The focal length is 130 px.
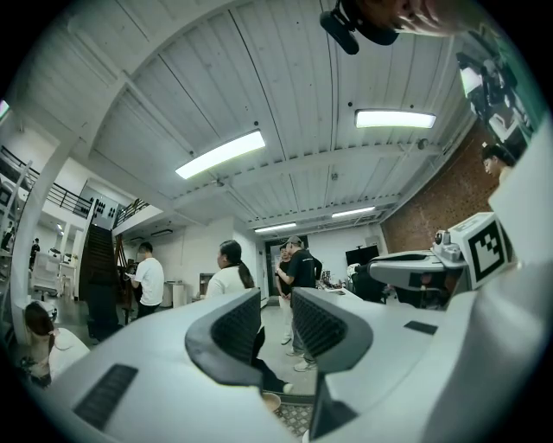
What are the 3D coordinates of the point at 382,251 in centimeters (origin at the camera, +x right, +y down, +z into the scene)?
(400.9, 104.8, 403.5)

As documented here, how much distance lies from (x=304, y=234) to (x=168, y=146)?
15.573ft

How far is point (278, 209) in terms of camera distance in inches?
141.05

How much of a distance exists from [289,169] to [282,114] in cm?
79.8

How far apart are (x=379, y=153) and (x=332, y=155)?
2.643 ft

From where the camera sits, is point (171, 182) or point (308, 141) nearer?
point (308, 141)

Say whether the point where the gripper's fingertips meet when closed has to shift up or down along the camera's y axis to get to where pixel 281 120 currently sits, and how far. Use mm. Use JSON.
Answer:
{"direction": "up", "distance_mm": 1310}

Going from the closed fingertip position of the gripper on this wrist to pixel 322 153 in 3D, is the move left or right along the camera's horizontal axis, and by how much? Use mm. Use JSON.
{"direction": "right", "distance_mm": 734}

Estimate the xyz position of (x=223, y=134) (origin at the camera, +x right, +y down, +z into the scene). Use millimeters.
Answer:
(-672, -1149, 1425)

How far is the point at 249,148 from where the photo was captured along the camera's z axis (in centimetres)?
124.7

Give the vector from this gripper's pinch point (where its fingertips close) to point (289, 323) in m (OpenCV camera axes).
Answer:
(0.211, 1.559, 1.690)

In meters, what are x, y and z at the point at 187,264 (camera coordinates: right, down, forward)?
(-2.625, 1.215, 3.347)

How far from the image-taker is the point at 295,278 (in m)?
1.38

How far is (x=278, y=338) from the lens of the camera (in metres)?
1.93

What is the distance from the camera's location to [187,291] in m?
3.03

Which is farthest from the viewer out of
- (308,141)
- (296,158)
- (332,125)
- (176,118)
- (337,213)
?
(337,213)

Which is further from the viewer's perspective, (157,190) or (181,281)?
(181,281)

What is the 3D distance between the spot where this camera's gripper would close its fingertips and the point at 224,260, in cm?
96.1

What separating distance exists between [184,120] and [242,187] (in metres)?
1.55

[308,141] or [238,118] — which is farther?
[308,141]

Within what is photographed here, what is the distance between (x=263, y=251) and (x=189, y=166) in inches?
174.71

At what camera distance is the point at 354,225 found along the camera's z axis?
14.797ft

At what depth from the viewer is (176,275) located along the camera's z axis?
3.31 metres

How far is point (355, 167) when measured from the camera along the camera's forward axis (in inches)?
83.84

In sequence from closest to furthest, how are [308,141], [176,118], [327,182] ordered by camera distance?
1. [176,118]
2. [308,141]
3. [327,182]

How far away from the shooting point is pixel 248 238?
416.5 cm

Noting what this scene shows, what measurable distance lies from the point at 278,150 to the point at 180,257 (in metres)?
4.12
